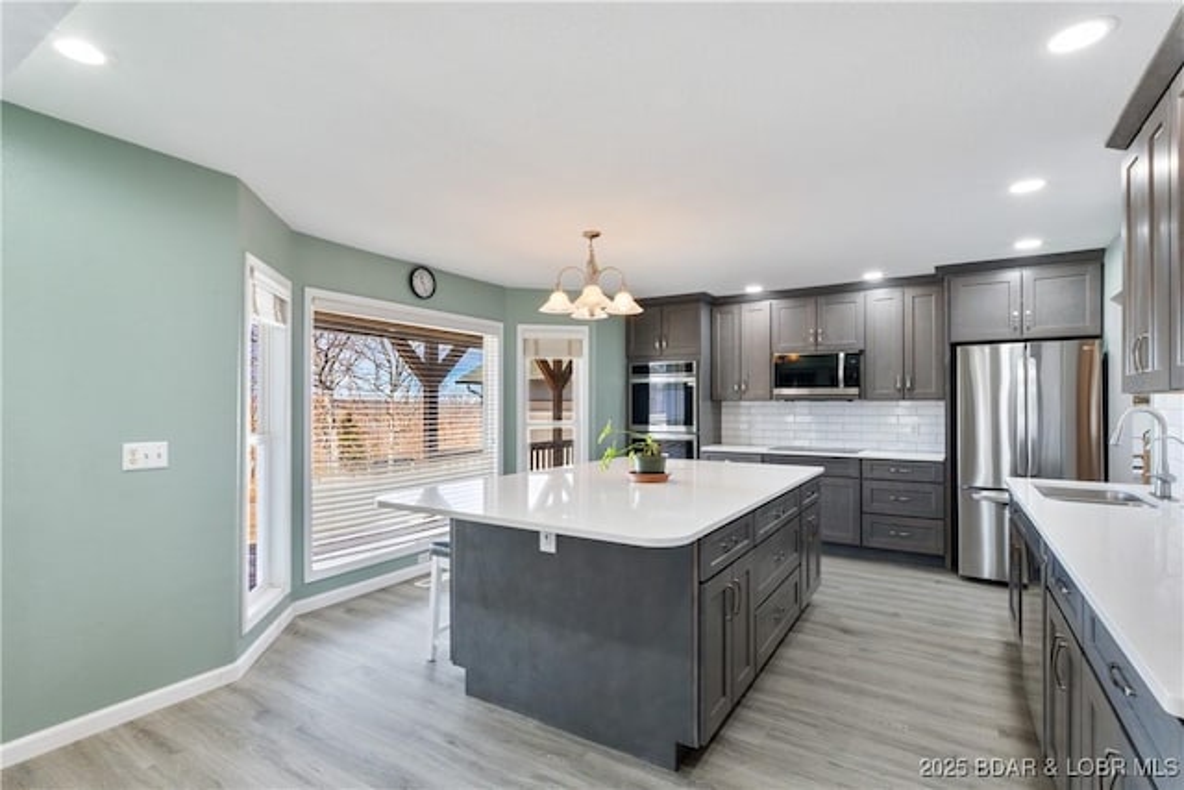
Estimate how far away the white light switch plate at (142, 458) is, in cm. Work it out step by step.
Opposite edges: (121, 457), (169, 454)
Physical size ≈ 20.4 cm
Size in pixels = √((169 - 121)² + (457 - 454)²) = 48 px
Focal length ≈ 570 px
Depth = focal length · physical size / size in pixels = 570 · 20.4 / 48 = 242.2 cm
